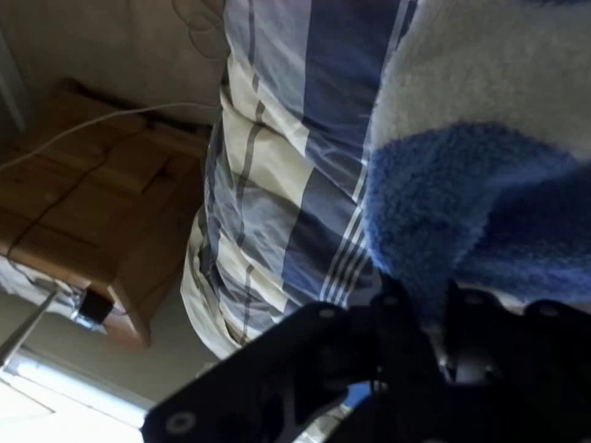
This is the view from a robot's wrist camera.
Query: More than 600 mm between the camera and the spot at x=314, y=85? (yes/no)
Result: no
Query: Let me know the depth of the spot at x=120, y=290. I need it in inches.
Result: 50.4 in
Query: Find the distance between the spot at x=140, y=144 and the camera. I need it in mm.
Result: 1518 mm
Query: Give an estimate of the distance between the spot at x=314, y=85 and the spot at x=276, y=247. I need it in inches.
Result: 10.5 in
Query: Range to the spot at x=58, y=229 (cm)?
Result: 134.4 cm
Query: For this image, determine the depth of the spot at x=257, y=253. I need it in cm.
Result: 64.0 cm
